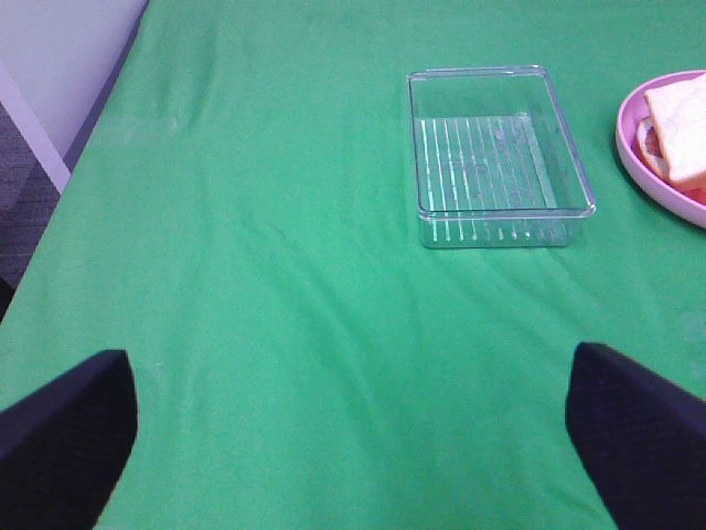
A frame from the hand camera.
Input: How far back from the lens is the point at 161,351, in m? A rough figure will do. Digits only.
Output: 0.40
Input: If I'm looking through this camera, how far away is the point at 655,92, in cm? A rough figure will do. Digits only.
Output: 52
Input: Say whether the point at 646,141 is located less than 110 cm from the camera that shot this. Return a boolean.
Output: True
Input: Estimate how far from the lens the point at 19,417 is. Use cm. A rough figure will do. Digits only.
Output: 9
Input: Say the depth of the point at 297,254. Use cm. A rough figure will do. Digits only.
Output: 46
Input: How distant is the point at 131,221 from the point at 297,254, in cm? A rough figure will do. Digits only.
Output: 16
